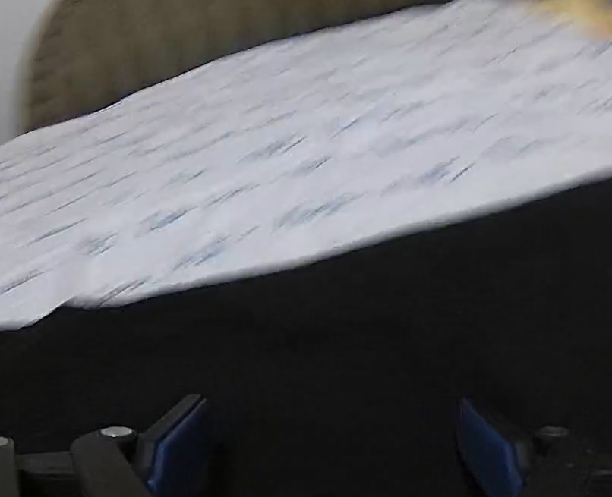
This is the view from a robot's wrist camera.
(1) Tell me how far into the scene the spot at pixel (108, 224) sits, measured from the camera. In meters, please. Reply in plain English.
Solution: Looking through the camera, the spot at pixel (108, 224) is about 0.375 m away.
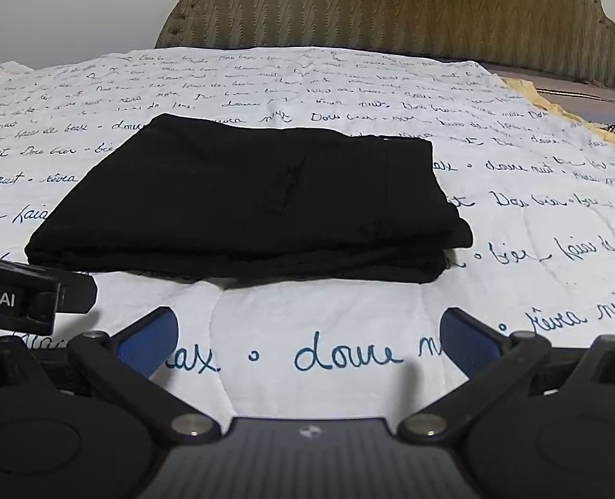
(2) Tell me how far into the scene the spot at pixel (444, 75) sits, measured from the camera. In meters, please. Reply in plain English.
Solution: Looking through the camera, the spot at pixel (444, 75) is about 0.743 m away.
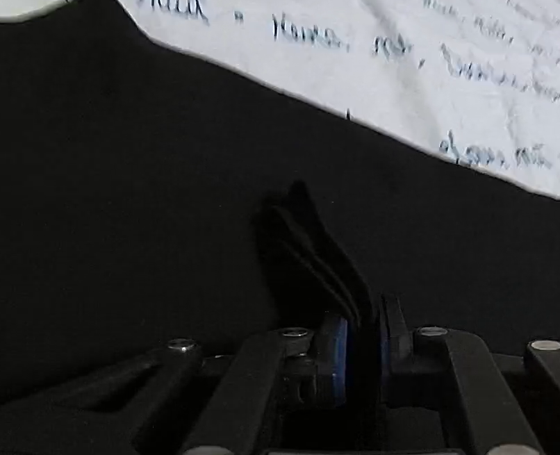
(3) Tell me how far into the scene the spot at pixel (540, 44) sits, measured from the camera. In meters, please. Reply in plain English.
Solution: Looking through the camera, the spot at pixel (540, 44) is about 0.396 m away.
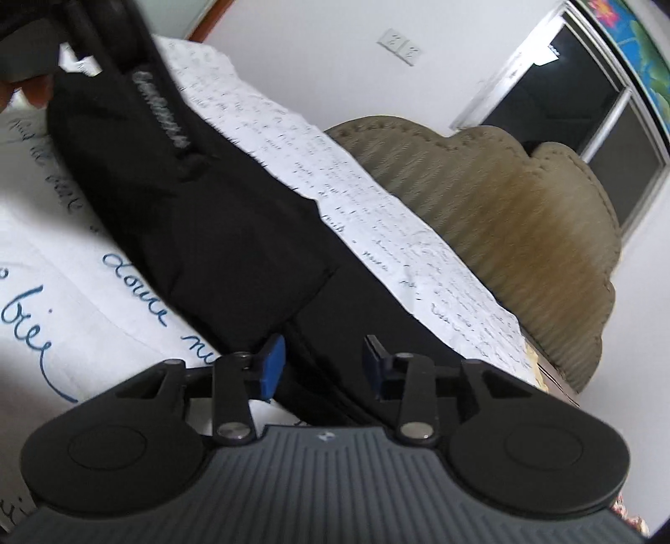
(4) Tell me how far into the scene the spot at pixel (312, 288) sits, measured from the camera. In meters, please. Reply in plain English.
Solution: Looking through the camera, the spot at pixel (312, 288) is about 0.196 m away.
